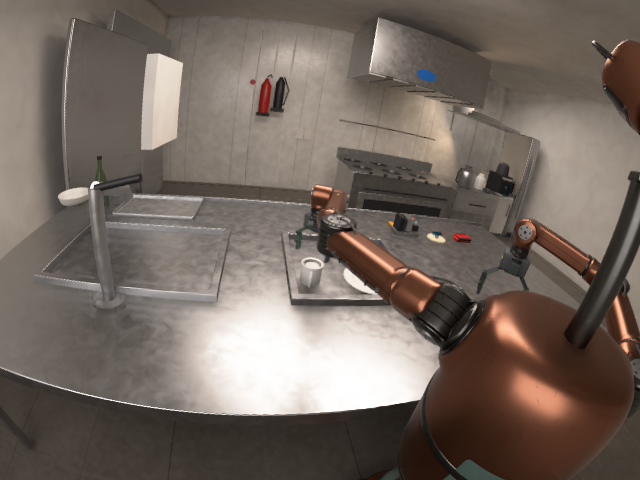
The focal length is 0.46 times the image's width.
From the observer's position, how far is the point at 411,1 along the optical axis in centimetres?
258.5

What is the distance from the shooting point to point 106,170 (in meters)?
2.581

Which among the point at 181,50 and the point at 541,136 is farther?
the point at 541,136

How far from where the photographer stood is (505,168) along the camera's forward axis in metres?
4.585

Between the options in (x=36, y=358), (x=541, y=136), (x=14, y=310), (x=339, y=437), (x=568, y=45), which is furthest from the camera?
(x=541, y=136)

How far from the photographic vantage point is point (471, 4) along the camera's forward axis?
7.125ft

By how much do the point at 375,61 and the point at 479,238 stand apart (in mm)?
2705

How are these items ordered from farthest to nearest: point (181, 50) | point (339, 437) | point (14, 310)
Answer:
point (181, 50) > point (339, 437) > point (14, 310)

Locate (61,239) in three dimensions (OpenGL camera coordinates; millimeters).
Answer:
(-1398, 3, -1181)

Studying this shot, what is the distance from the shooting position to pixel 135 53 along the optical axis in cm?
259.7

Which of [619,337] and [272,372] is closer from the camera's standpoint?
[619,337]

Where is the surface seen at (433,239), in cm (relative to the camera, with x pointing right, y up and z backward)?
(78.1, 0.3, -194.6)

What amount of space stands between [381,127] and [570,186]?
150.76 inches

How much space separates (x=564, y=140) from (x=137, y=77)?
7.014 metres

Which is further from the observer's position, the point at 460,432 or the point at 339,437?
the point at 339,437

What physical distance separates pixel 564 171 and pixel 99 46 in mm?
7044

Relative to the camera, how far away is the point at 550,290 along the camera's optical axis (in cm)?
152.7

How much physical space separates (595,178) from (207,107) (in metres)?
6.974

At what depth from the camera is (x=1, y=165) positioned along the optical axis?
1236 mm

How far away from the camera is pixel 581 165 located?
373.1 cm

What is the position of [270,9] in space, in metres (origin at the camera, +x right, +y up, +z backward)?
(-0.777, 3.617, -3.645)

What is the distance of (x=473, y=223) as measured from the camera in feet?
8.102

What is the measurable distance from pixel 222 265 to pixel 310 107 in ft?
15.126
